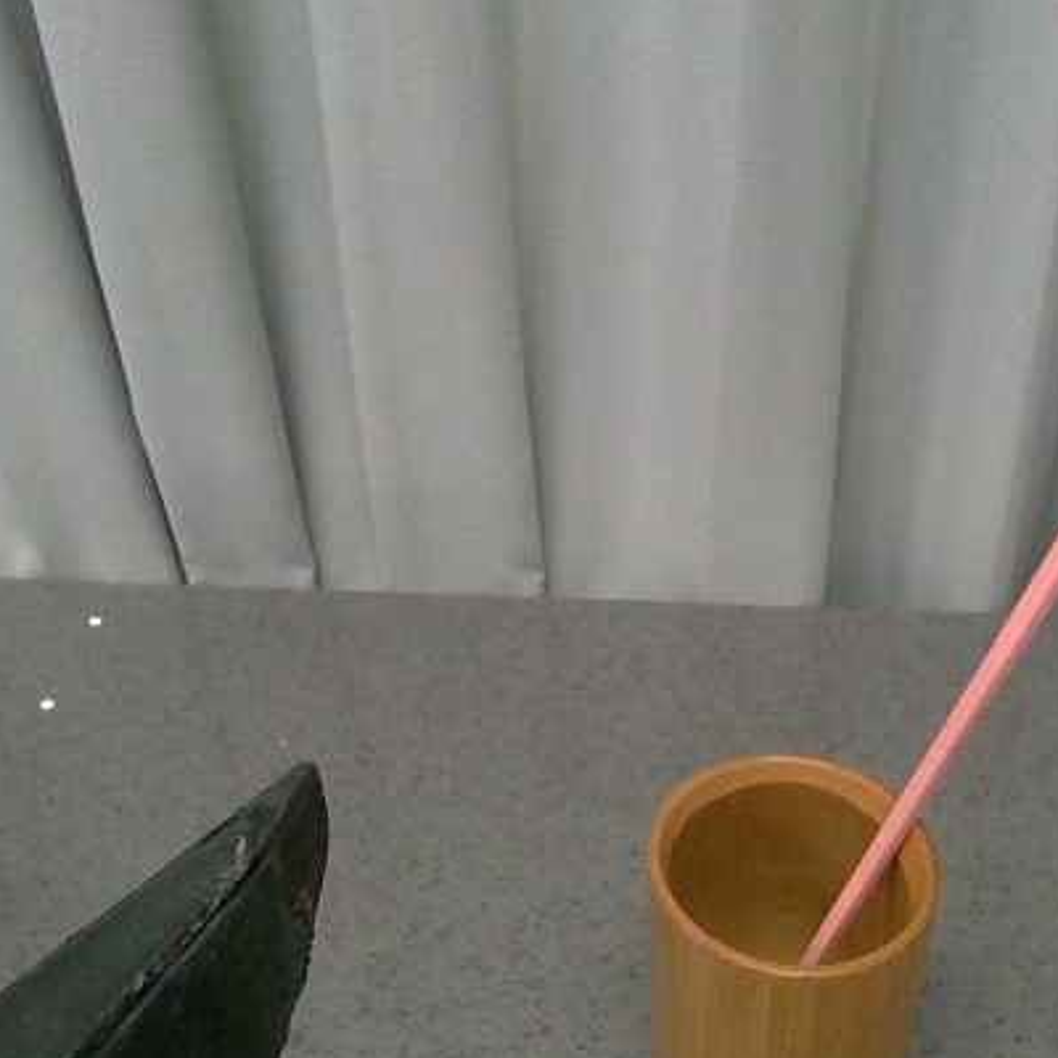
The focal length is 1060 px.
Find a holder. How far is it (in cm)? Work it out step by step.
Position in the image: (789, 1001)
Endpoints: (654, 965), (924, 965)
Size in the image = 924 - 654 = 270 px
Actual size ≈ 7.4 cm
Distance from the camera = focal length · actual size / size in the image = 1060 · 7.4 / 270 = 29.1 cm
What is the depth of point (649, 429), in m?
0.589
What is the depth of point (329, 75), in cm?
47.6
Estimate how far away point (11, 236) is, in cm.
53.3
